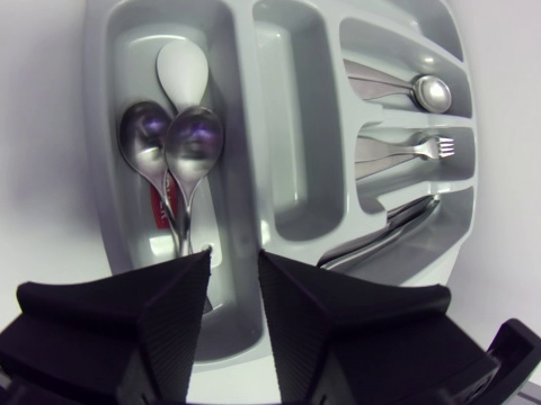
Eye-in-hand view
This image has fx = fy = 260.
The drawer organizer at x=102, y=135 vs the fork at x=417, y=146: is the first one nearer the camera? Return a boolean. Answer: true
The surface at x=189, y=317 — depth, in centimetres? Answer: 7.6 centimetres
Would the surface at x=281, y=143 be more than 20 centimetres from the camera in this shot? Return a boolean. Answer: false
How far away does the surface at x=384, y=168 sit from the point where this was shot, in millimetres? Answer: 207 millimetres
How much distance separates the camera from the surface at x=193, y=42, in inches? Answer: 4.5 inches
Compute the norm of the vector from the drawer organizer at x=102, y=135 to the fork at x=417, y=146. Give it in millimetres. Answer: 252 millimetres
